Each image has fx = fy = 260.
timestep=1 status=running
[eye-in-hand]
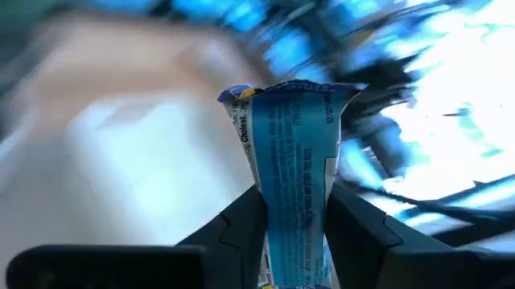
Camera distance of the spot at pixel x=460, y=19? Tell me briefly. 112.7 cm.
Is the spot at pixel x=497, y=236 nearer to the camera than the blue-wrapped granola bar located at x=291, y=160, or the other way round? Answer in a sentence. The blue-wrapped granola bar located at x=291, y=160 is the nearer one.
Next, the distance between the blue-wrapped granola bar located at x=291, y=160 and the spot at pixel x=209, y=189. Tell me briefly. ~33.1 cm
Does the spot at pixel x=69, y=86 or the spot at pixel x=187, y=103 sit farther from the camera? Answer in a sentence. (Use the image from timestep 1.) The spot at pixel x=187, y=103 is more distant.
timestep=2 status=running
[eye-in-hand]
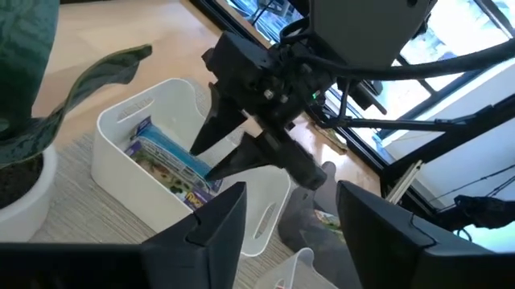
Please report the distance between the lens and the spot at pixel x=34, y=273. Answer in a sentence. The camera is 3.7 cm from the spot at pixel x=34, y=273.
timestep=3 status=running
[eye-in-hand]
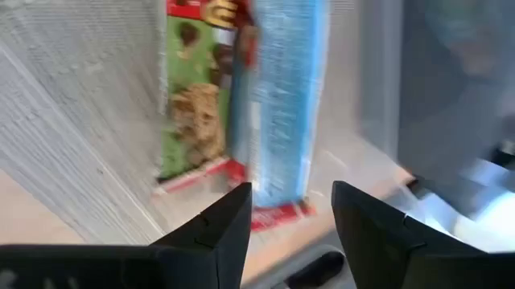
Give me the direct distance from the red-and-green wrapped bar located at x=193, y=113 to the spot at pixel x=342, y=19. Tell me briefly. 10.2 cm
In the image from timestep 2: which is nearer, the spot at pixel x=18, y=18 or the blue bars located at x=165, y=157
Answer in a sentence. That would be the spot at pixel x=18, y=18.
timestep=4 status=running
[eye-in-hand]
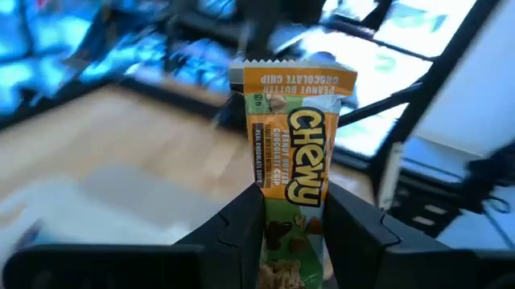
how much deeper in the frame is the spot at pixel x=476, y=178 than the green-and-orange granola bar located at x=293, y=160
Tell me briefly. 52.8 cm farther.
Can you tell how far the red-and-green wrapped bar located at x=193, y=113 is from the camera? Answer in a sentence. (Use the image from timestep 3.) I'd say 11.2 cm.
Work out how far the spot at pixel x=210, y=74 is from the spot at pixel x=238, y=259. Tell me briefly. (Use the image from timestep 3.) approx 7.0 cm
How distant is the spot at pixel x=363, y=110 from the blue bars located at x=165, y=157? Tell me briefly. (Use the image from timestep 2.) 84.5 cm
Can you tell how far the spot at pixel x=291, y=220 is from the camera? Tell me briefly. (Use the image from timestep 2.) About 36.5 cm.
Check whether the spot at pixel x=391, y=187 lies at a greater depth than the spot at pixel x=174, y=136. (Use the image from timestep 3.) yes
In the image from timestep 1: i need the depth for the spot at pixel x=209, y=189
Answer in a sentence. It's about 39.3 cm away.
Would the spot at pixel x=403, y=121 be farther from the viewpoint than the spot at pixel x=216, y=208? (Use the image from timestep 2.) yes
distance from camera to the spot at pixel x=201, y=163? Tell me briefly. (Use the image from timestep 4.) About 52.9 cm.
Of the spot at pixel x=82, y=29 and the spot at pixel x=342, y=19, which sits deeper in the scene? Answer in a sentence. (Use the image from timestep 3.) The spot at pixel x=342, y=19 sits farther back.
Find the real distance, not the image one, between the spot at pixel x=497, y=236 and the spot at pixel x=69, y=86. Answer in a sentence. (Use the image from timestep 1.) It comes to 78.6 cm.
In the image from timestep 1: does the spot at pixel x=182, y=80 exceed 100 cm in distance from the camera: no
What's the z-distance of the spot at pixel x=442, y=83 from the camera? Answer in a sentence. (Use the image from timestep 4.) Its depth is about 49.7 cm.
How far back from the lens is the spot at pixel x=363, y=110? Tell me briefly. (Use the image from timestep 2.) Maybe 97.7 cm.
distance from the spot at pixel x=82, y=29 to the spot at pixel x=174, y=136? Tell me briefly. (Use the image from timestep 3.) approx 5.5 cm
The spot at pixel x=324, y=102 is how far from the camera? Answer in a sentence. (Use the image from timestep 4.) It's about 8.1 cm away.
